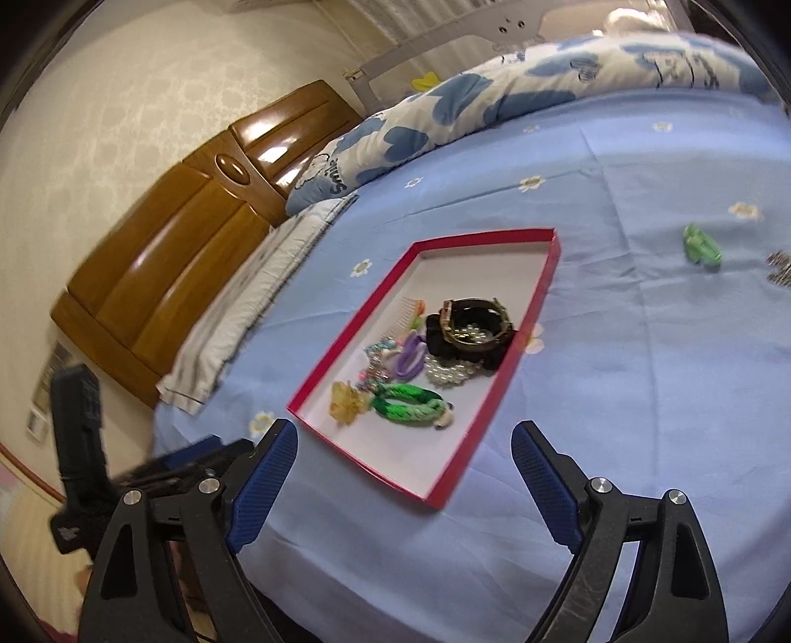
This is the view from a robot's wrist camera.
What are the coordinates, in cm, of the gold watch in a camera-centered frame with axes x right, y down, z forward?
(5.9, -1.7, 27.2)
